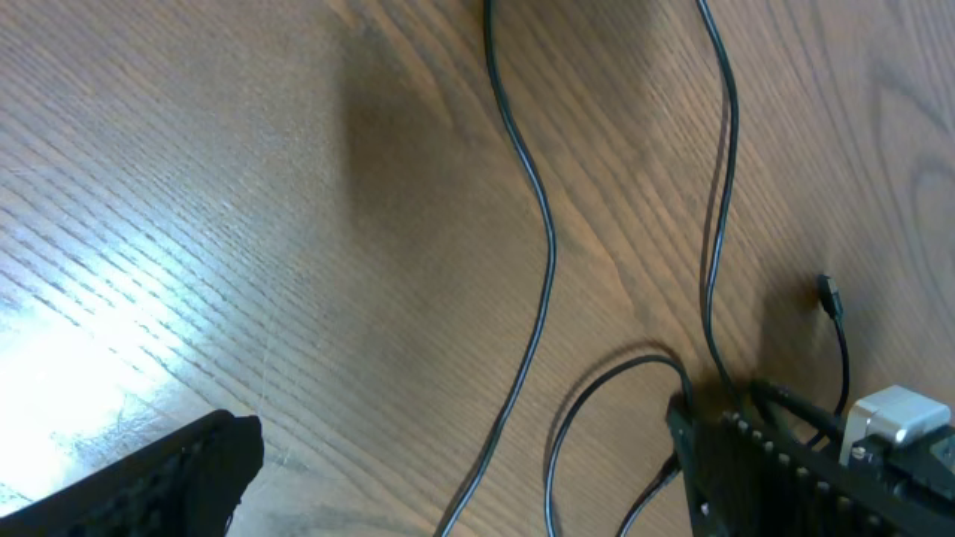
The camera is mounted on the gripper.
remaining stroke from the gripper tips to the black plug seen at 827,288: 25 centimeters
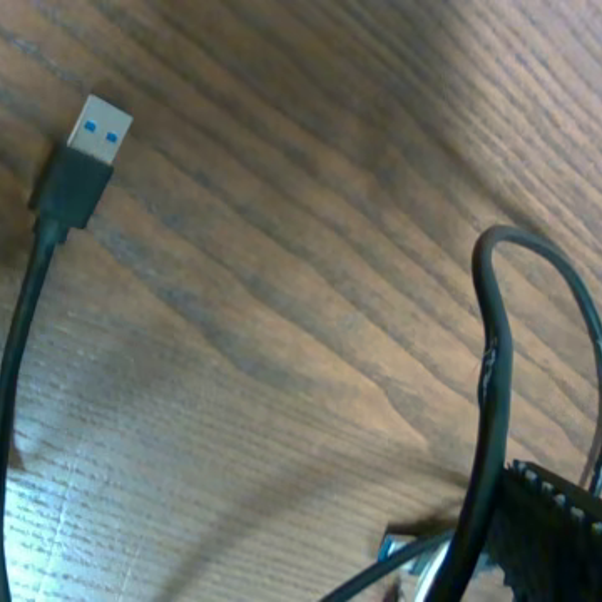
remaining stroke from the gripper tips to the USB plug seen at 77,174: 6 centimeters
